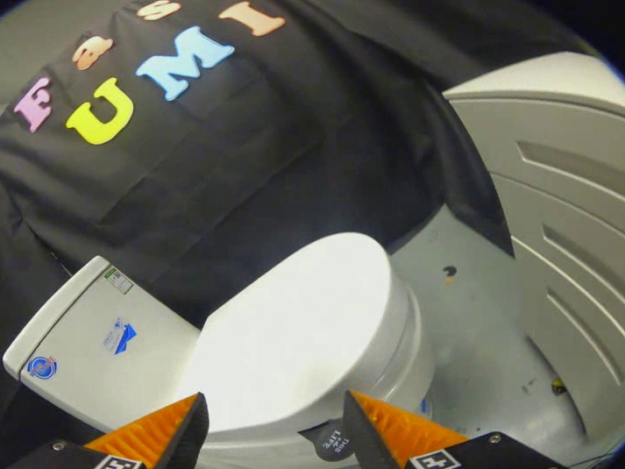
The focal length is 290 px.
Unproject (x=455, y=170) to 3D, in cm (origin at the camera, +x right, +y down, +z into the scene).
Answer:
(54.3, -29.6, 97.8)

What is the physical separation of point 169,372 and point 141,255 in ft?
2.551

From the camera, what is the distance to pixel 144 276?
106.1 cm

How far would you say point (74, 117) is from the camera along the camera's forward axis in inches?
34.94

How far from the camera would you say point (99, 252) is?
0.987m

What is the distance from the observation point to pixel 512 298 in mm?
612

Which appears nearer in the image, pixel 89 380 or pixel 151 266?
pixel 89 380

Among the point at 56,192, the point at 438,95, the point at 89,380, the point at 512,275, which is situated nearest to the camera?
the point at 89,380

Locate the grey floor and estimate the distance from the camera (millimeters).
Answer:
(481, 337), 571 millimeters

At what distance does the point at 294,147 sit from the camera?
105.0 centimetres

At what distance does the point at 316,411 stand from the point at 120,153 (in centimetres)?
124.3

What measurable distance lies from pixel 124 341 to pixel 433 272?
91.0 cm

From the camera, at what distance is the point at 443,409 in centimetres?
45.1

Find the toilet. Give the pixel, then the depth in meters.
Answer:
(323, 443), 0.182 meters

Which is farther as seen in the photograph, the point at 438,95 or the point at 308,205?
the point at 308,205

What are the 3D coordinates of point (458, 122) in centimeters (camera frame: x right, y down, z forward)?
(50.1, -45.5, 81.8)

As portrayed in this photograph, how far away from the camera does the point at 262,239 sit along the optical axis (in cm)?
111.4

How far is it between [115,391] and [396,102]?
132.2 centimetres

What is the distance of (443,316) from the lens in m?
0.711
